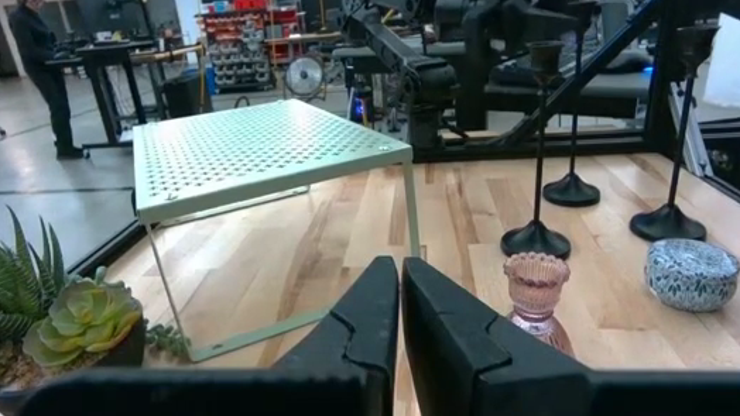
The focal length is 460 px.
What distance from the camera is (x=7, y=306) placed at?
0.298m

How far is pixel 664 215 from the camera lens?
52.4cm

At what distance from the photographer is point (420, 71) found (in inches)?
26.16

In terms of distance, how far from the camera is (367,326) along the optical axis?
0.071 meters

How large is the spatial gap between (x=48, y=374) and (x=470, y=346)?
1.060ft

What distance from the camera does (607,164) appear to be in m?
0.696

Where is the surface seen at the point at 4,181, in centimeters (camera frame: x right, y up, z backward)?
(-240.2, 17.6, -290.3)

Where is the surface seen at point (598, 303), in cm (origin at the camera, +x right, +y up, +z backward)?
(20.6, -8.7, -42.0)

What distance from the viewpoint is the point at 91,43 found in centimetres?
328.5

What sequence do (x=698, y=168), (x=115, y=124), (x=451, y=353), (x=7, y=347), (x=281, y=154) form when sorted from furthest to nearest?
(x=115, y=124) → (x=698, y=168) → (x=281, y=154) → (x=7, y=347) → (x=451, y=353)

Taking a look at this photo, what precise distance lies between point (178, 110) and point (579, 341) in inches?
131.14

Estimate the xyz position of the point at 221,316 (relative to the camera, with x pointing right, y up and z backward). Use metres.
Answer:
(-0.145, -0.105, -0.441)

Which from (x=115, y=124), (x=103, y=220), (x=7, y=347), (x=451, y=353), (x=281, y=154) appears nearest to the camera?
(x=451, y=353)

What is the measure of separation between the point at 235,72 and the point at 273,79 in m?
0.327

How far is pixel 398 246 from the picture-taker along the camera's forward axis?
527mm

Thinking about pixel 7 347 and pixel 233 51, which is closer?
pixel 7 347

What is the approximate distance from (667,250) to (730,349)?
3.58 inches

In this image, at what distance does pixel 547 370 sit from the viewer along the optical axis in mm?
59

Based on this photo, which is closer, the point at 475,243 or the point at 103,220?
the point at 475,243

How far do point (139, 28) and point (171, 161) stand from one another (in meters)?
3.818

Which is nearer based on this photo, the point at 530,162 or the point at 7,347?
the point at 7,347

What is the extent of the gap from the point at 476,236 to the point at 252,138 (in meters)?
0.280

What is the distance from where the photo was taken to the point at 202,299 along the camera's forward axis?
46.6cm
